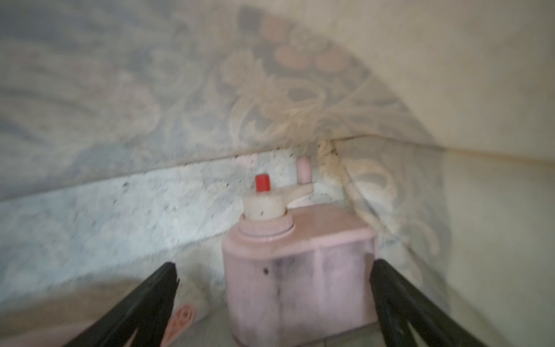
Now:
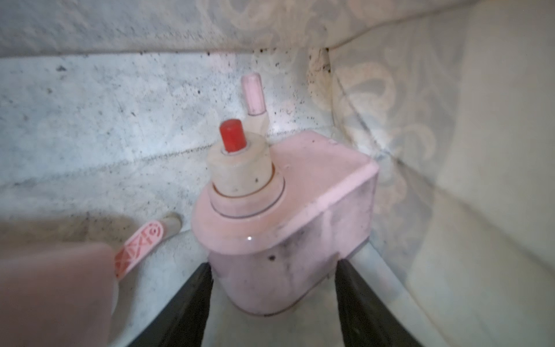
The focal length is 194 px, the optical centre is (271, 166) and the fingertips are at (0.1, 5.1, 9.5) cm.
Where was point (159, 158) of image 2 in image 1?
[193, 244]
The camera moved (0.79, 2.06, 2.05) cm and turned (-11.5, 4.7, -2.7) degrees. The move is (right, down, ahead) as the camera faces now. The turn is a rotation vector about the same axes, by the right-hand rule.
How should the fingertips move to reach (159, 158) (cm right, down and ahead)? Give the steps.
Same point in image 1: (193, 244)
Lens distortion: small, but non-square pixels can throw off triangulation
Depth by eye ≈ 12.8 cm
Right of the camera = (x - centre x) · depth / focal length = (159 - 271) · 12.8 / 194 = -7.4 cm
Down from the camera = (y - centre y) · depth / focal length = (158 - 166) · 12.8 / 194 = -0.5 cm
From the fingertips = (right, down, depth) - fingertips = (-7.4, -0.5, 12.8) - (0.1, 5.1, 9.5) = (-7.5, -5.6, 3.3) cm
Would the fingertips close on that exact spot? no
